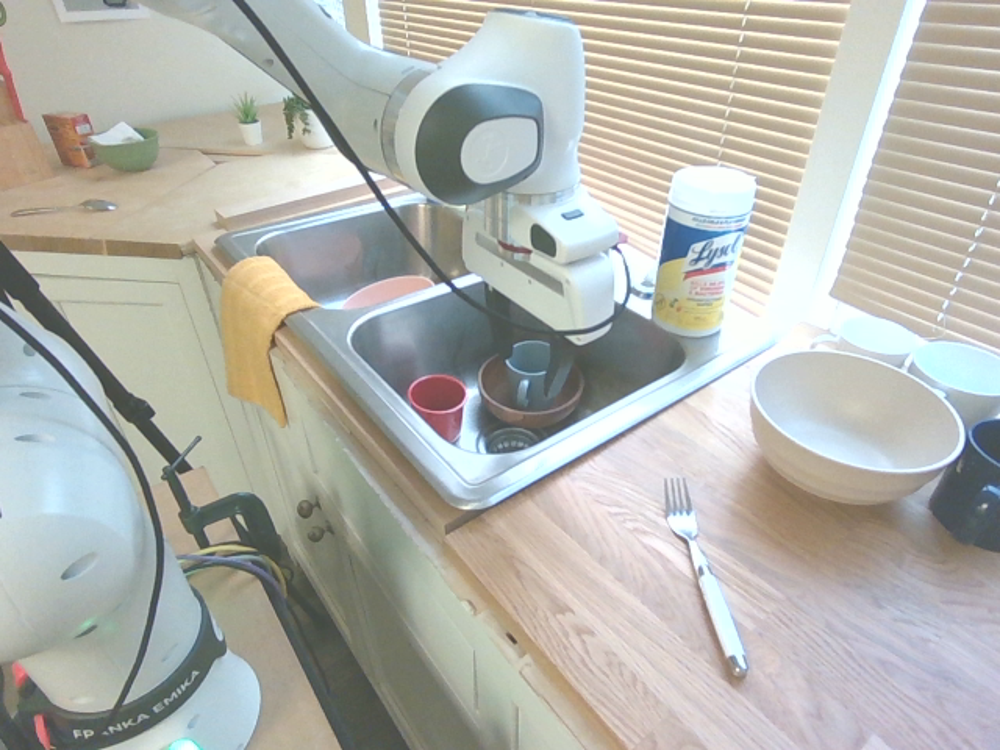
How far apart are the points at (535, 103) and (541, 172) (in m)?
0.06
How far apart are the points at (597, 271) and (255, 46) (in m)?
0.30
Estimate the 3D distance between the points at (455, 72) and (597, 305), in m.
0.21
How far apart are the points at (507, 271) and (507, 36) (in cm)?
21.5
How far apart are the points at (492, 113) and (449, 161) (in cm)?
4.4
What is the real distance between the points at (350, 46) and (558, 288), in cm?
25.2
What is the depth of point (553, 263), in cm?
52.2
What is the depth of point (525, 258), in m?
0.57
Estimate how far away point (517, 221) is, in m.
0.52
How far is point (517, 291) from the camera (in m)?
0.60
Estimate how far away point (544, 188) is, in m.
0.51
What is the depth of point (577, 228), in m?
0.51
